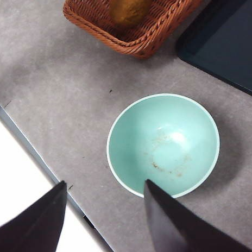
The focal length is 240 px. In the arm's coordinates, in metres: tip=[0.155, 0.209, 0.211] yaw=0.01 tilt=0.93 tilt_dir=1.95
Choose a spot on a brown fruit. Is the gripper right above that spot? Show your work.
Brown fruit: pixel (128, 11)
Going straight down, the gripper lands at: (176, 227)
Error right in the image ≈ -0.022 m
Error up in the image ≈ 0.296 m
Image right, in the arm's axes = (cos(yaw), sin(yaw)) = (cos(0.01), sin(0.01)) = (1.000, 0.010)
Image up, in the arm's axes = (-sin(yaw), cos(yaw)) = (-0.010, 1.000)
Move = error right · image right + error up · image up = -0.022 · (1.000, 0.010) + 0.296 · (-0.010, 1.000) = (-0.025, 0.296) m
New position = tip + move = (0.155, 0.209) + (-0.025, 0.296) = (0.130, 0.505) m
Distance to move = √((-0.025)² + 0.296²) = 0.297 m
Lined up (within 0.02 m)? 0.297 ≥ 0.02, so no
